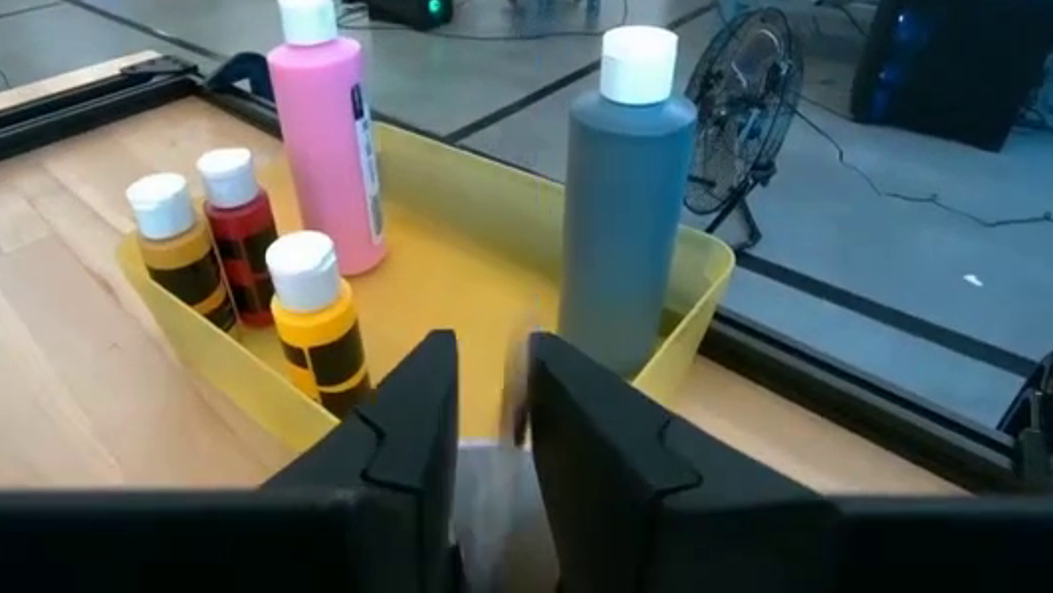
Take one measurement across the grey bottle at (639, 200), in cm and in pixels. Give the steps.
Real size: about 4.8 cm
Edge pixels: (565, 193), (684, 205)
Size in the image = sqrt((684 - 565)^2 + (205 - 193)^2) = 120 px
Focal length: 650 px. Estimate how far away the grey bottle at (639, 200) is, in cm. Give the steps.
Distance = focal length * real size / size in the image = 650 * 4.8 / 120 = 26.0 cm
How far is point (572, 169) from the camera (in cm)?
26.9
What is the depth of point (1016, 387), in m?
1.335
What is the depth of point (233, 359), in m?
0.274
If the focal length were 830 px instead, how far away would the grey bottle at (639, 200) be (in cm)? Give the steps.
Distance = focal length * real size / size in the image = 830 * 4.8 / 120 = 33.2 cm
